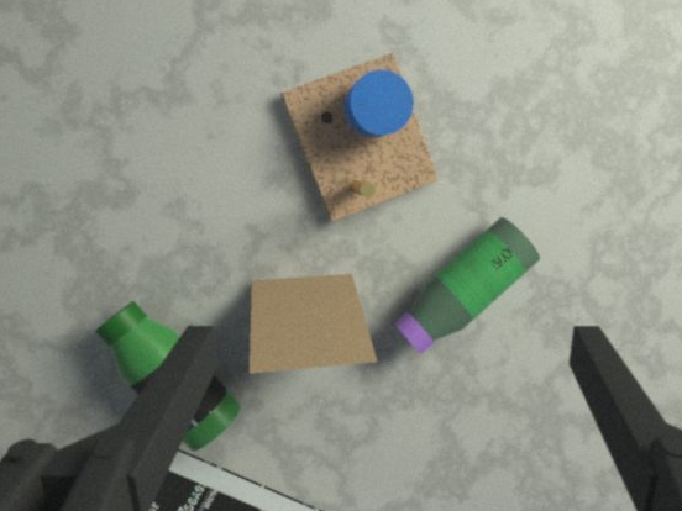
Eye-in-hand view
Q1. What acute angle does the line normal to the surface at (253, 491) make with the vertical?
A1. 89°

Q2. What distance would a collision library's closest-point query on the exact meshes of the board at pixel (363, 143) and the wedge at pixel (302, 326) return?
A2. 1.6 inches

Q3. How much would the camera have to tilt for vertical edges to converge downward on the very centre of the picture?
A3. 10°

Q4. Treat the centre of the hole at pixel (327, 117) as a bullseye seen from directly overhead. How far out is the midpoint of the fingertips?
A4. 3.1 inches

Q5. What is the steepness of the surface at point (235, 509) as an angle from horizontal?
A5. 0°

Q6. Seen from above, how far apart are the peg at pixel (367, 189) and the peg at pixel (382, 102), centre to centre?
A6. 2.2 inches

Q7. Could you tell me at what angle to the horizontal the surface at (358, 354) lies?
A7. 73°

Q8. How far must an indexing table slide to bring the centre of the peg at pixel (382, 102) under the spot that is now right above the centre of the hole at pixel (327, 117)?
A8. 1.3 inches

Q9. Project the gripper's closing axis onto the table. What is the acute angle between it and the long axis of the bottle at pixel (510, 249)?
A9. 40°

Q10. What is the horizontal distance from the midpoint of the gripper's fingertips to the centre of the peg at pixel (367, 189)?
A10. 1.7 inches

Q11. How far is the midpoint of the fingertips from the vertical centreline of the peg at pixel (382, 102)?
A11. 3.8 inches

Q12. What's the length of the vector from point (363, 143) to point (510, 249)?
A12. 5.0 inches

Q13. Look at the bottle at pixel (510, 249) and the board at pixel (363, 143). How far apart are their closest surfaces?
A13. 2.0 inches

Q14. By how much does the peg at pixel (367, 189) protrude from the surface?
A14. 2.2 inches

